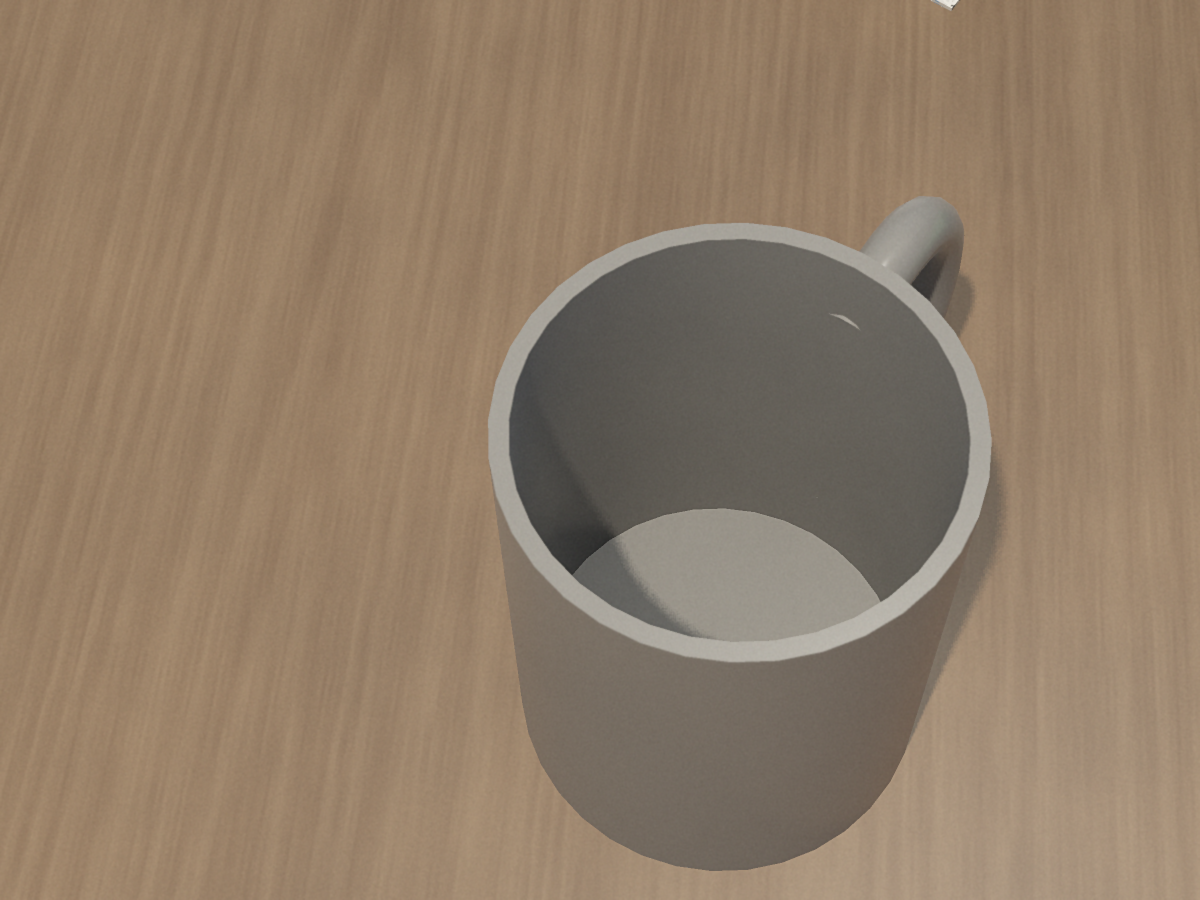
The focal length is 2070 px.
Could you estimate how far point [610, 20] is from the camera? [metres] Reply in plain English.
Close to 0.458 metres.

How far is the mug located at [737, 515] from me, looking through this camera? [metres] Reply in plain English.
Roughly 0.394 metres.

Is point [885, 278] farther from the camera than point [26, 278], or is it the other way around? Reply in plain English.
Point [26, 278].

